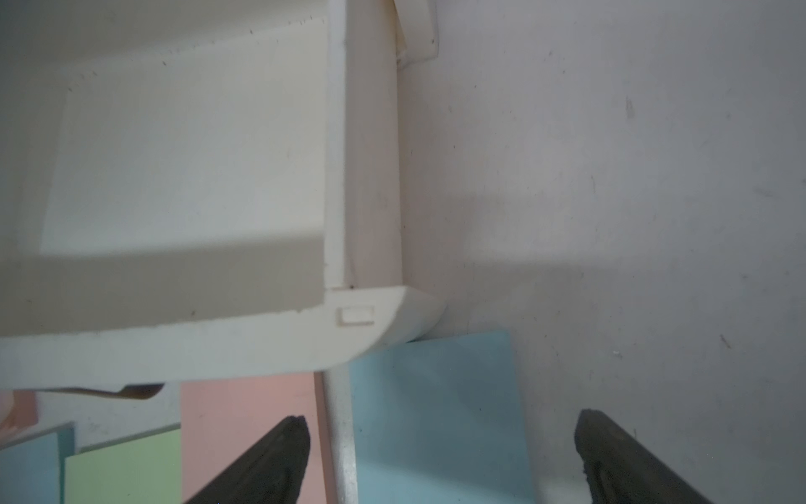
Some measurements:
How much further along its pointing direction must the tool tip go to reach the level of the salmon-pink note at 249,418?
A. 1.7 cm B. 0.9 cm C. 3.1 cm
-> C. 3.1 cm
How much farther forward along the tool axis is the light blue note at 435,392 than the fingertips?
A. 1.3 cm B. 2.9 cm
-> B. 2.9 cm
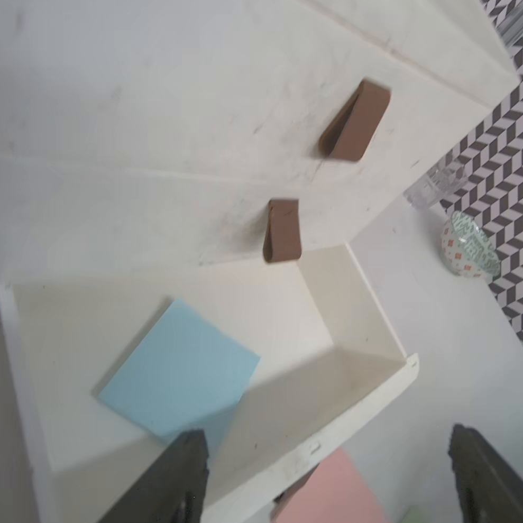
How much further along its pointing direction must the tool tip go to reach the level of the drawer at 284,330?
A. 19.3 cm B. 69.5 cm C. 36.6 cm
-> A. 19.3 cm
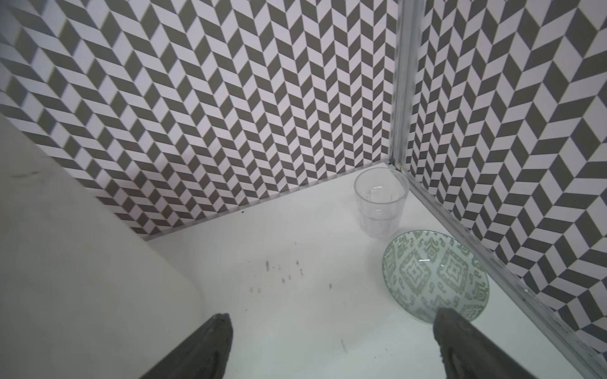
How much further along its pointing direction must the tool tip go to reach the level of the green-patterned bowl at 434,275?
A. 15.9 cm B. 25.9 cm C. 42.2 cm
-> A. 15.9 cm
